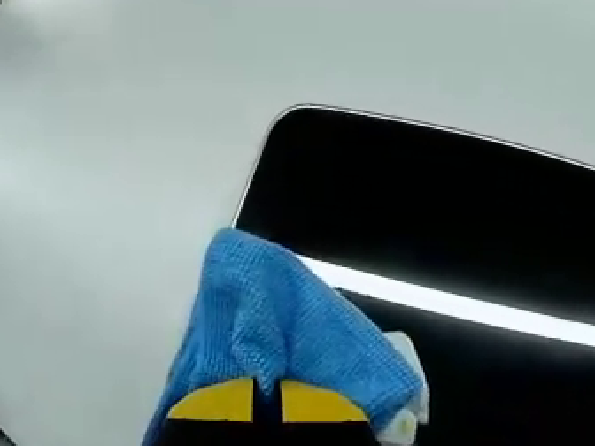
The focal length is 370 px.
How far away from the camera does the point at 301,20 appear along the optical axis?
0.20 m

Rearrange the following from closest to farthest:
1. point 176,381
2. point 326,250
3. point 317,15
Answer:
point 176,381 → point 326,250 → point 317,15

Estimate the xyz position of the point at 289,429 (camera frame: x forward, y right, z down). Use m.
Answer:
(0.079, 0.000, 0.049)

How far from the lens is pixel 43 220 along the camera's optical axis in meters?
0.19

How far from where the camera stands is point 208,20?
0.22m

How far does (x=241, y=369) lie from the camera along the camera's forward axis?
10.7 cm

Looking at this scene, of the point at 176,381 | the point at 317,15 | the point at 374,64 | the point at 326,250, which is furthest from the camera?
the point at 317,15

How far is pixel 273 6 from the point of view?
213 mm

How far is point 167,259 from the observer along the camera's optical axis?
16.3cm

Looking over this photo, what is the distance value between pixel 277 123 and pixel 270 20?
0.282 feet

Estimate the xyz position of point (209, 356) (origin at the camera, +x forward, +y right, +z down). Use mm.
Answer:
(114, -28, 44)

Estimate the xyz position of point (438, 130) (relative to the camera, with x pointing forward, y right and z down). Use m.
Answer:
(0.156, 0.064, -0.041)

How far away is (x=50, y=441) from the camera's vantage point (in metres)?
0.14

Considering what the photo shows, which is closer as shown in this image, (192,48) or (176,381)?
(176,381)

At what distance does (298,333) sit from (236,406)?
0.110 feet

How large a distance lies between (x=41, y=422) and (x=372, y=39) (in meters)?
0.28

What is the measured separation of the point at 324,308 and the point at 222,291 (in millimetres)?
35

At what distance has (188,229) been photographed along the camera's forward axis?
0.17m

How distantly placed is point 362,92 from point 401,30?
0.175 feet

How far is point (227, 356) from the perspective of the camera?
0.366 feet

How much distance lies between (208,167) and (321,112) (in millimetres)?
61

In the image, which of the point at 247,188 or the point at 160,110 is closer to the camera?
the point at 247,188

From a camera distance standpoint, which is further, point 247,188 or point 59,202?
point 59,202
